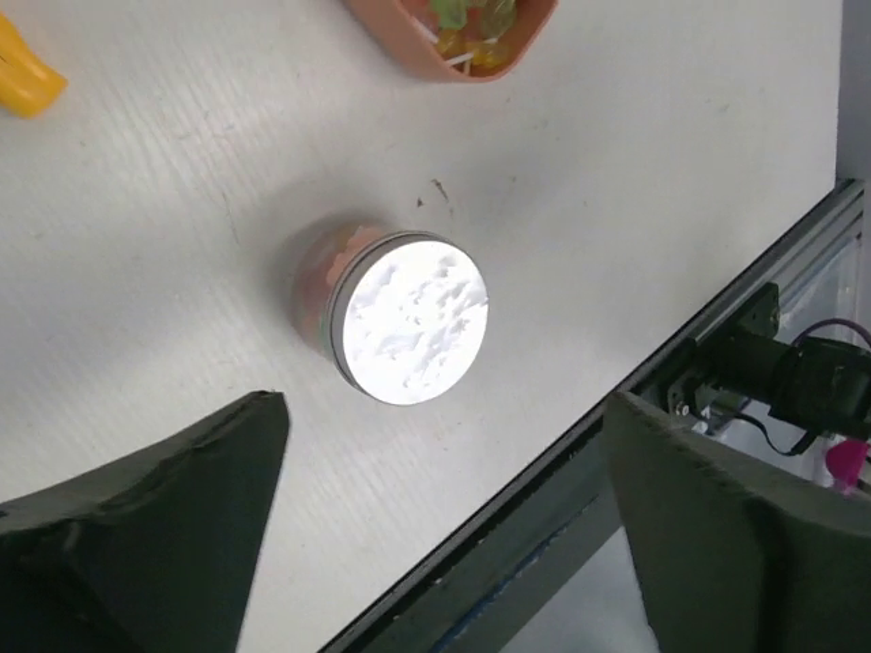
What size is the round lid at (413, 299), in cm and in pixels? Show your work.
True span ≈ 7.9 cm
Endpoints: (411, 403), (415, 240)
Apparent span = √((415 − 411)² + (403 − 240)²) = 163 px
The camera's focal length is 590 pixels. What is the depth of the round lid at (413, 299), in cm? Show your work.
Distance from the camera = focal length × true span / apparent span = 590 × 7.9 / 163 = 28.6 cm
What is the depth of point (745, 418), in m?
0.634
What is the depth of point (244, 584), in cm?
12.1
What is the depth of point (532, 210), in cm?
39.2
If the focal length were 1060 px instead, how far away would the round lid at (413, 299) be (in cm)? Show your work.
Distance from the camera = focal length × true span / apparent span = 1060 × 7.9 / 163 = 51.4 cm
